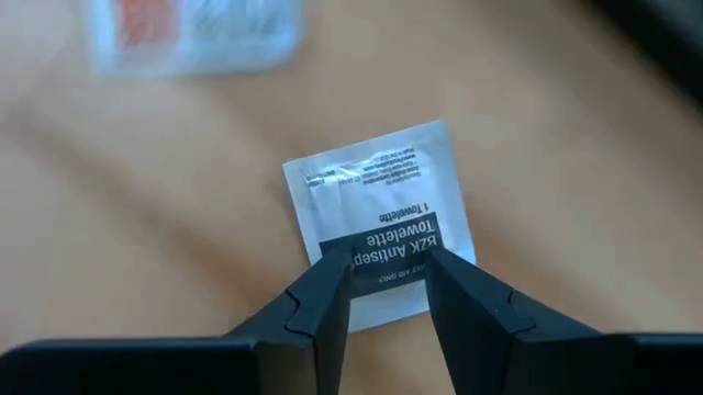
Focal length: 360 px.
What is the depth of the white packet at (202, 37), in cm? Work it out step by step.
True span ≈ 5.0 cm
Endpoints: (90, 37), (300, 37)
Apparent span = 300 - 90 = 210 px
Depth = focal length * true span / apparent span = 360 * 5.0 / 210 = 8.6 cm
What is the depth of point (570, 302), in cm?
10.3
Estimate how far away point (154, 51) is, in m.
0.09
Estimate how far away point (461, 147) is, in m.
0.10
